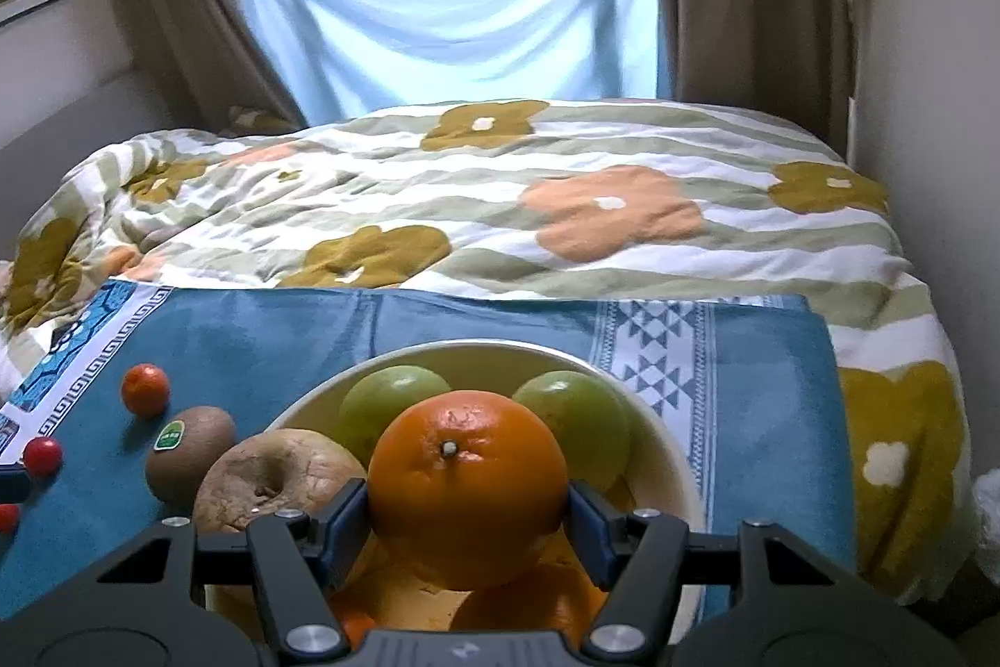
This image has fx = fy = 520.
Prompt: Switching sharp focus from the kiwi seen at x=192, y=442 to the small orange seen at x=465, y=476, should the focus distance move nearer or farther?
Response: Nearer

Prompt: If a lamp at the camera lit two equally pale objects, which would get more light, the small orange seen at x=465, y=476 or the kiwi?
Response: The small orange

Prompt: To stop the kiwi from being pushed sideways into the small orange seen at x=465, y=476, which side of the kiwi should a stopper go on, right or left, as the camera sees it?
Response: Right

Prompt: Told to pick the object farther right in the photo, which should the robot choose: the small orange seen at x=465, y=476 or the kiwi?
Response: The small orange

